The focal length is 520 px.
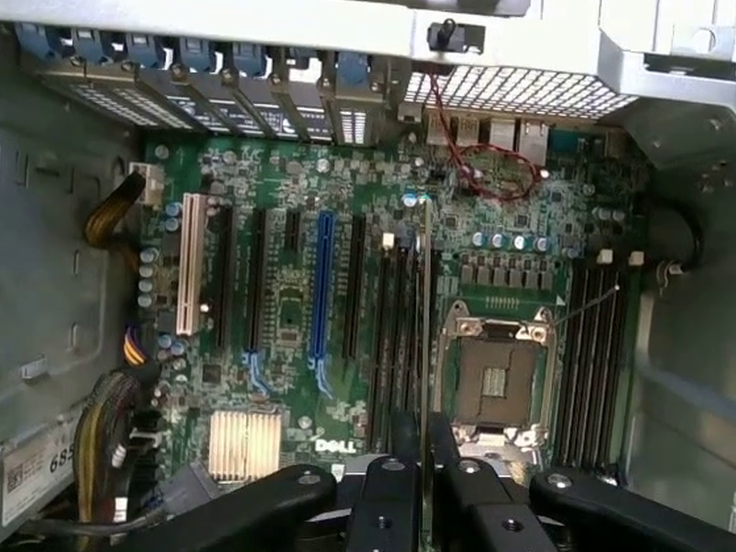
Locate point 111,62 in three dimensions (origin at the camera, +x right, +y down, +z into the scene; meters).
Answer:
(-0.103, -0.085, 0.208)

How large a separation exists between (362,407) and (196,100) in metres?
0.21

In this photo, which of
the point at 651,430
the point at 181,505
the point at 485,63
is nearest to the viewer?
the point at 485,63

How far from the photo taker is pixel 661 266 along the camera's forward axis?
1.036 ft

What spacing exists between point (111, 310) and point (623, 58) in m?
0.30

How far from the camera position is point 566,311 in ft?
1.10

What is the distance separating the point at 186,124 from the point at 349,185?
0.336 ft

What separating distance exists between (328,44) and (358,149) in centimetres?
15.2

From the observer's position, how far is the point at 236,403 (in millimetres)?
336

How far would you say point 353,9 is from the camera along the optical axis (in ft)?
0.57

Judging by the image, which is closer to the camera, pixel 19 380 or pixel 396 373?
pixel 19 380

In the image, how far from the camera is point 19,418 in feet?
0.77

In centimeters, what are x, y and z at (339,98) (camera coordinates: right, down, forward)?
(-1.2, -7.5, 21.9)

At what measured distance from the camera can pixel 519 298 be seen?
0.33m

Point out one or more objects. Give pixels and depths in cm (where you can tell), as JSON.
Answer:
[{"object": "CPU socket", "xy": [497, 378], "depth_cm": 33.8}, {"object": "ram", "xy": [427, 312]}]

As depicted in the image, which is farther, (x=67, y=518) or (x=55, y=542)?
(x=67, y=518)

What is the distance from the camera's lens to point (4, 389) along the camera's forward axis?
22.3cm

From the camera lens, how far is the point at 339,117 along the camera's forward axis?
25.2 centimetres
